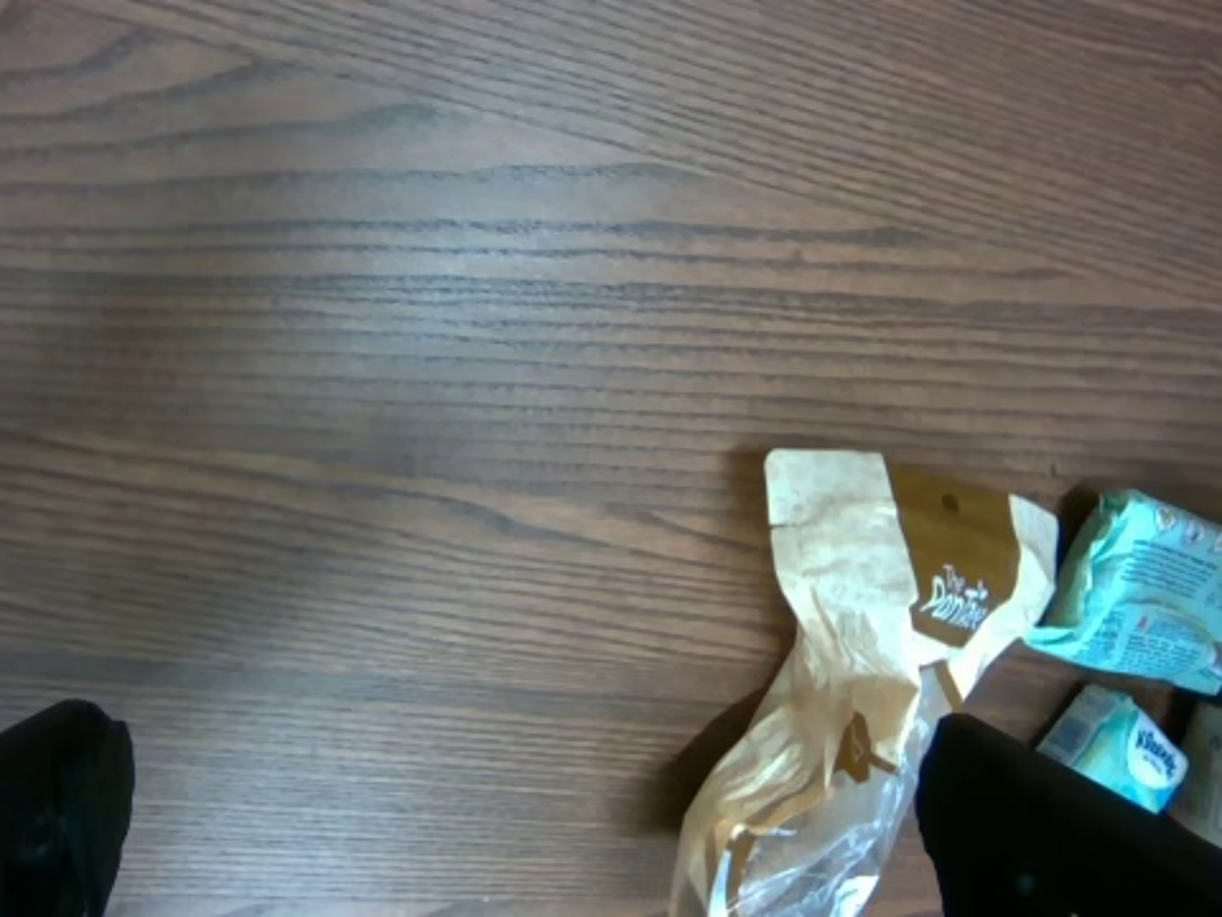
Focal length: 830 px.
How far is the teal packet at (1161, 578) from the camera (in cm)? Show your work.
Physical size ≈ 7.4 cm
Endpoints: (1132, 673), (1183, 510)
Size in the image = √((1183 − 1132)² + (673 − 510)²) = 171 px
Depth = focal length × physical size / size in the image = 830 × 7.4 / 171 = 35.9 cm
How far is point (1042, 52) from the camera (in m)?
0.31
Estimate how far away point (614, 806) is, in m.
0.33
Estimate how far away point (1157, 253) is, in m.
0.34
